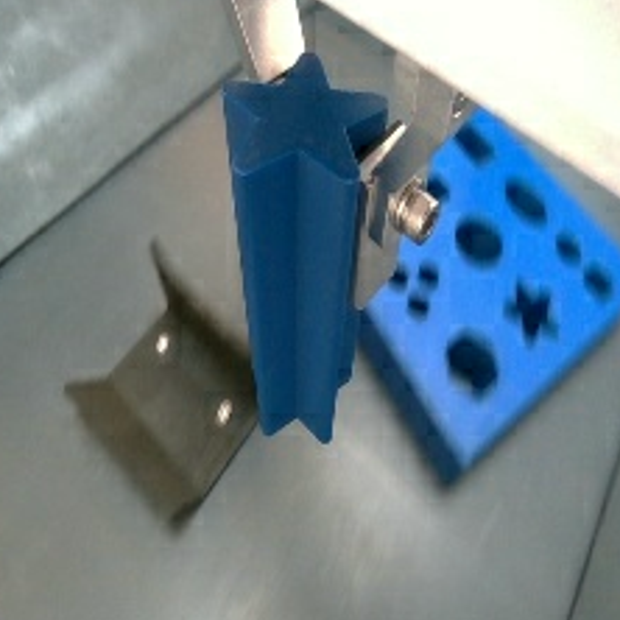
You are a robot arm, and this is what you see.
> Work out whether the point at x=445, y=548 or the point at x=15, y=79 is the more distant one.
the point at x=15, y=79
> Estimate the distance between the camera and the point at x=99, y=604.
30.2 centimetres or so.
> From this vantage point, how far off is the point at x=149, y=579?
Looks like 31.0 centimetres.
> Roughly how far is the point at x=99, y=604 from the point at x=545, y=314 in the actual scene?
Best guess: 38.6 centimetres.
